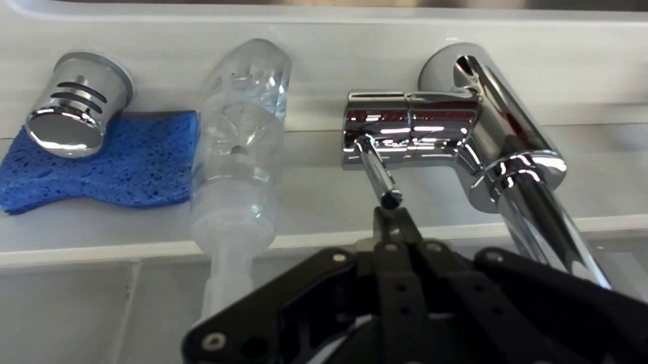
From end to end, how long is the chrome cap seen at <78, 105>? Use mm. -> About 69 mm.
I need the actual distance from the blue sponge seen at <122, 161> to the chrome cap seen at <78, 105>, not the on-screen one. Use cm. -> About 4.1 cm.
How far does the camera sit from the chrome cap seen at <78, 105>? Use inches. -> About 8.2 in.
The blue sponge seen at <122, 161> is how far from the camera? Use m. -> About 0.234 m.
